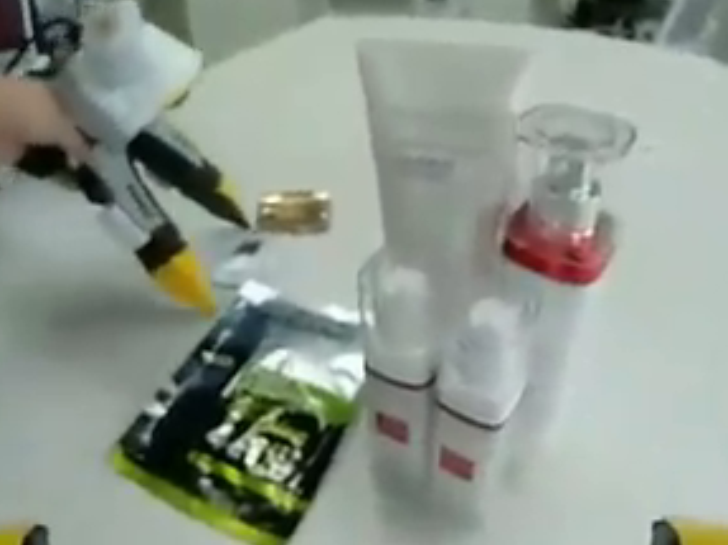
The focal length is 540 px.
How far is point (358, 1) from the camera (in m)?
1.913
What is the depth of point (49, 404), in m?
0.304
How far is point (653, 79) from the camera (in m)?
0.705
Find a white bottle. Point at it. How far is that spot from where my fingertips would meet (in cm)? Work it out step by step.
Where the fingertips would meet: pixel (394, 513), depth ≈ 12.8 cm
White bottle: pixel (478, 381), depth ≈ 16.9 cm
Ahead = object depth - fingertip depth = 16.9 - 12.8 = 4.1 cm
Right of the fingertips ≈ 3.0 cm
Down from the fingertips ≈ -2.7 cm
Distance = √(ahead² + right² + down²) = √(4.1² + 3.0² + (-2.7)²) = 5.8 cm
